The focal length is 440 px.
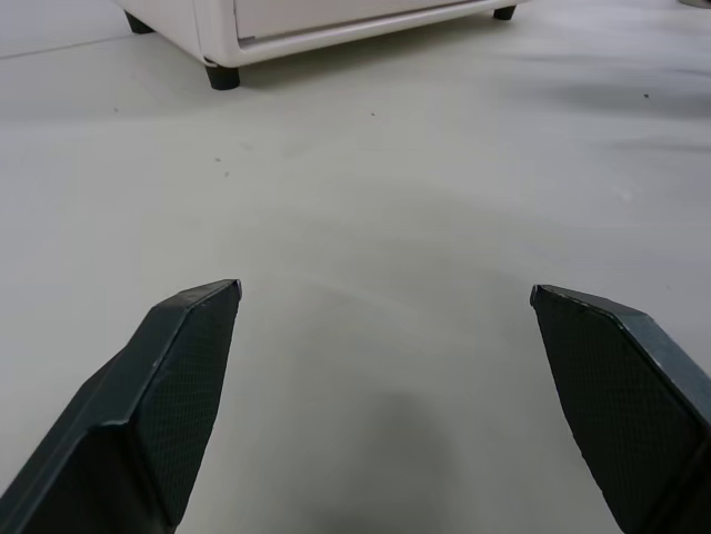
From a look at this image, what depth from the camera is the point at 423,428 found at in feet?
0.367

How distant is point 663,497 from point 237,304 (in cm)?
8.3

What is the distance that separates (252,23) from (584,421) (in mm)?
236

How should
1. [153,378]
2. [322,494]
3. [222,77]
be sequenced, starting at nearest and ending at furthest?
[153,378] → [322,494] → [222,77]

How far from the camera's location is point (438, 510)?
9.6 cm

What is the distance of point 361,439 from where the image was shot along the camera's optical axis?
0.109 m

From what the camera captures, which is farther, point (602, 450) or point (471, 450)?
point (471, 450)

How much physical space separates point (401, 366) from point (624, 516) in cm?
6.5

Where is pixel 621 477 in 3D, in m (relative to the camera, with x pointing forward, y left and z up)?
(0.069, -0.042, -0.033)

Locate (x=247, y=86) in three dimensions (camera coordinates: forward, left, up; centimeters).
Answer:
(26.5, 6.6, 11.1)

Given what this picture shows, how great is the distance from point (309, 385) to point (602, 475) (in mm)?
70

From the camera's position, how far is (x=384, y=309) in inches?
5.57

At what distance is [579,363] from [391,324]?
0.207ft

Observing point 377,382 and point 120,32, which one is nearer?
point 377,382

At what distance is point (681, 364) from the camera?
6.4 cm

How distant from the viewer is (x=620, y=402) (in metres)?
0.069

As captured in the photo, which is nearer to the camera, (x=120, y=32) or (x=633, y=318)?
(x=633, y=318)

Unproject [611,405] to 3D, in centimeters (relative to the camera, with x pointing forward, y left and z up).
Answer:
(7.1, -4.2, -2.3)

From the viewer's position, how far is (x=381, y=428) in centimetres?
11.2

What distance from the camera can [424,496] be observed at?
9.9cm

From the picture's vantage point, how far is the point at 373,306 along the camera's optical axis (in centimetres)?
14.2

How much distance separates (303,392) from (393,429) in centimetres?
2.5

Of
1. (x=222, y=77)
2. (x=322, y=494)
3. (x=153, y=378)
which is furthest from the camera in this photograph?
(x=222, y=77)
